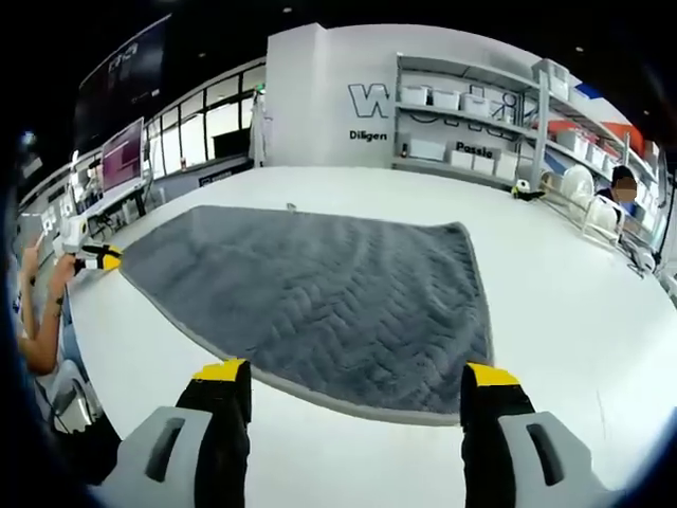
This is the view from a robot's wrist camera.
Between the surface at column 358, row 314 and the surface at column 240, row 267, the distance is 17.3 cm.
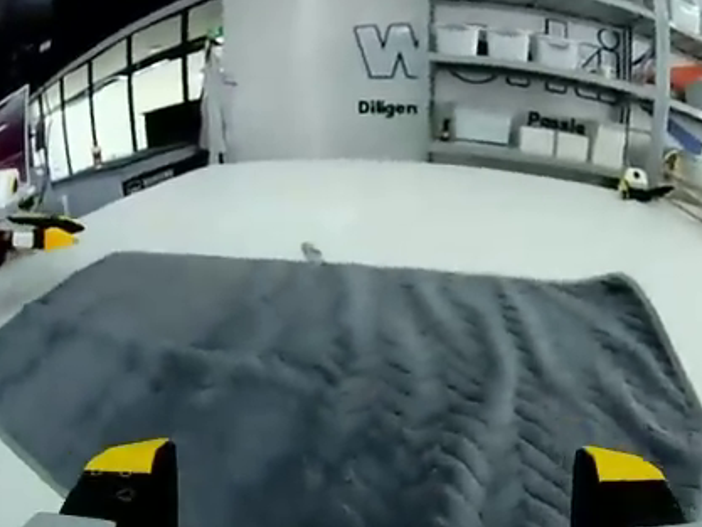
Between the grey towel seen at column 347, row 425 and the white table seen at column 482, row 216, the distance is 47.0 cm.
